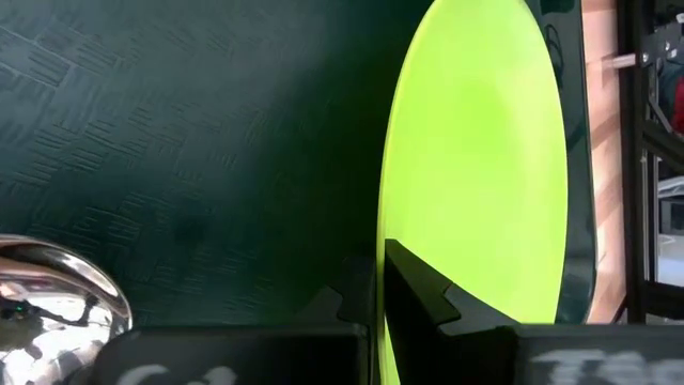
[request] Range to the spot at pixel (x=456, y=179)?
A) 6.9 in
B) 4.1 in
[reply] A) 6.9 in
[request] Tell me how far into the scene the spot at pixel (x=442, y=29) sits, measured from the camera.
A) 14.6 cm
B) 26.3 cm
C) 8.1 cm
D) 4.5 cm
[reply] A) 14.6 cm
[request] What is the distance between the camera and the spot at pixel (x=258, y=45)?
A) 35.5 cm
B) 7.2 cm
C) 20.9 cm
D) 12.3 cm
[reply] D) 12.3 cm
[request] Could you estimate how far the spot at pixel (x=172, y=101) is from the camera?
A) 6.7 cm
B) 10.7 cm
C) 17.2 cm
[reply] B) 10.7 cm
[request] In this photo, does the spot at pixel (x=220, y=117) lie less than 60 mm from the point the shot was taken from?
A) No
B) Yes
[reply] A) No
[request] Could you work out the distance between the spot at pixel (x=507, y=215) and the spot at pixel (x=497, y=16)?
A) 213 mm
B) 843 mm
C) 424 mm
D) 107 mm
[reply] D) 107 mm
